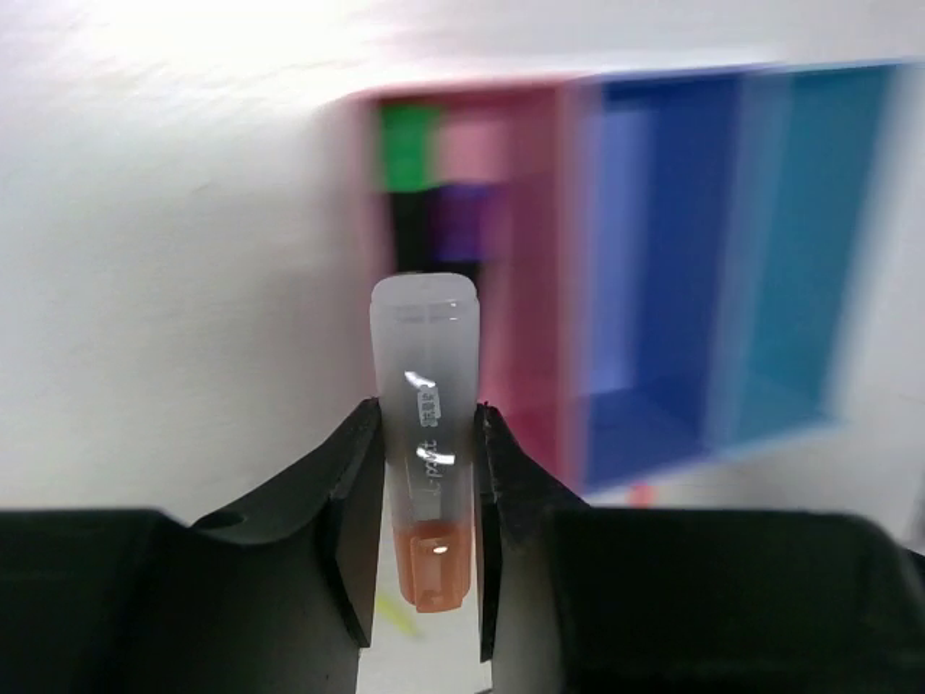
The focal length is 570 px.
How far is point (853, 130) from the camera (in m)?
0.242
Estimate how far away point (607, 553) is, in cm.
3.2
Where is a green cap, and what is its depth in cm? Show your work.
Position in the image: (409, 126)
Opposite edges: (409, 106), (409, 191)
Size in pixels = 191 - 106 = 85 px
Real size ~ 3.3 cm
Depth = focal length * real size / size in pixels = 570 * 3.3 / 85 = 22.1 cm
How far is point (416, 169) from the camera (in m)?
0.231
